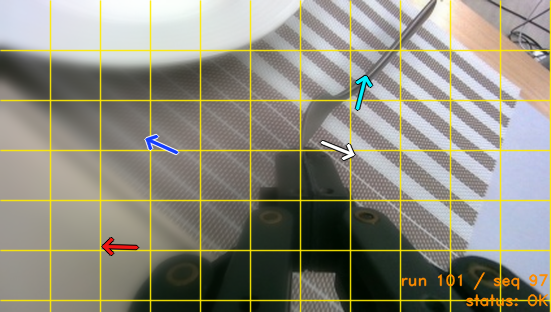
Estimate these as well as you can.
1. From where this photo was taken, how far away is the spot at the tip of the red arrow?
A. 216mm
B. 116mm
B
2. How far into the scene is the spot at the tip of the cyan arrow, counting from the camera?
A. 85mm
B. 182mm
B
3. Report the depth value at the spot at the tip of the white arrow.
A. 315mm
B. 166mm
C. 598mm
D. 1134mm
B
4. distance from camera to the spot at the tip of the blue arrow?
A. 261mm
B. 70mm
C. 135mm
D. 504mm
C
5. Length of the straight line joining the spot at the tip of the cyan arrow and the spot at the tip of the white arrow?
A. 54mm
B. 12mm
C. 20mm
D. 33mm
A
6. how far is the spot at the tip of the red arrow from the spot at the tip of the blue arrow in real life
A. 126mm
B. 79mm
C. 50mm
C
